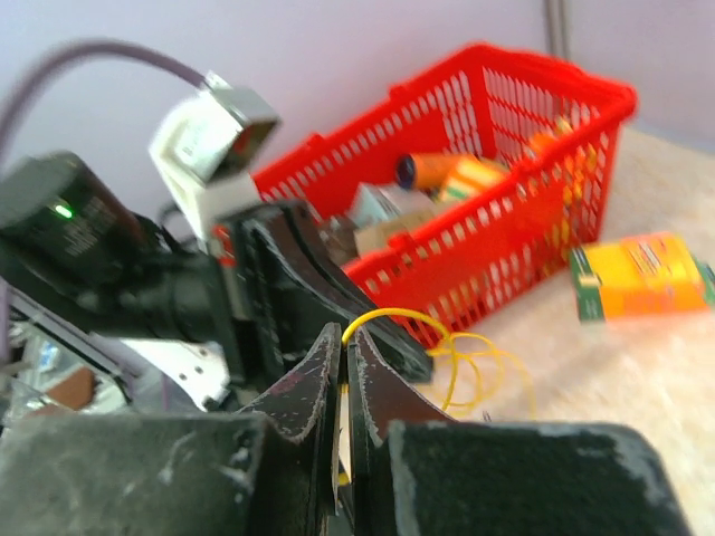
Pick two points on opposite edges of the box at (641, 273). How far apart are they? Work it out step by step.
True span ≈ 9.3 cm
Opposite edges: (638, 237), (646, 314)
Span in the image = √((646 - 638)² + (314 - 237)²) = 77 px
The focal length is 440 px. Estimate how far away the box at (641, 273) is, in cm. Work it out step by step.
Distance = focal length · true span / span in the image = 440 · 9.3 / 77 = 53.1 cm
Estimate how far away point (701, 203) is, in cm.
60.7
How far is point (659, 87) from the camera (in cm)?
68.5
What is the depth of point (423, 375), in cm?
22.8
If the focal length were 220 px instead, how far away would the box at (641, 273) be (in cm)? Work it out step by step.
Distance = focal length · true span / span in the image = 220 · 9.3 / 77 = 26.6 cm
